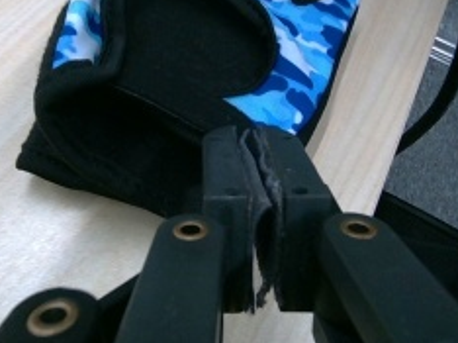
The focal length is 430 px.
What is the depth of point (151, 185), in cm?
10.6
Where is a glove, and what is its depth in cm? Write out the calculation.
Position in the image: (196, 40)
Edges: (56, 26), (313, 127)
Apparent size = √((313 - 56)² + (127 - 26)²) = 276 px
Real size ≈ 7.9 cm
Distance = focal length × real size / apparent size = 430 × 7.9 / 276 = 12.3 cm
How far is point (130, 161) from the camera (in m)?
0.118
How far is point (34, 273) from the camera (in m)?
0.114
